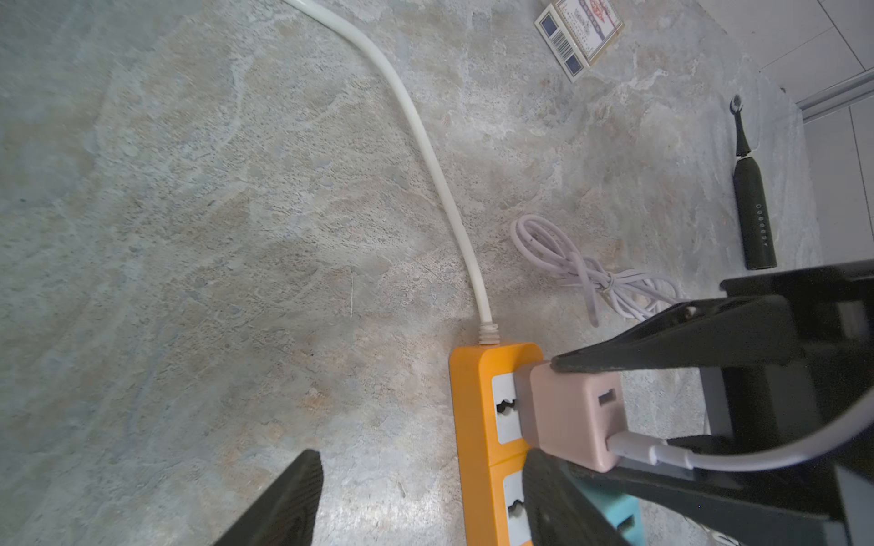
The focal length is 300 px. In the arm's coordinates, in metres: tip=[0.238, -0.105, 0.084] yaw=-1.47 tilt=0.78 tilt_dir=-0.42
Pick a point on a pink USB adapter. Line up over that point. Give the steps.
Pink USB adapter: at (572, 416)
Going straight down, the gripper lands at: (364, 414)
Gap right in the image ≈ 0.087 m
Gap up in the image ≈ 0.000 m
Image right, in the arm's axes = (cos(yaw), sin(yaw)) = (cos(-1.47), sin(-1.47)) = (0.101, -0.995)
Image up, in the arm's axes = (-sin(yaw), cos(yaw)) = (0.995, 0.101)
Move = gap right × image right + gap up × image up = 0.087 × (0.101, -0.995) + 0.000 × (0.995, 0.101) = (0.009, -0.087) m
Goal = tip + move = (0.238, -0.105) + (0.009, -0.087) = (0.247, -0.192) m
Length of the move = √(0.009² + (-0.087)²) = 0.087 m
Already lined up (within 0.02 m)? 0.087 ≥ 0.02, so no
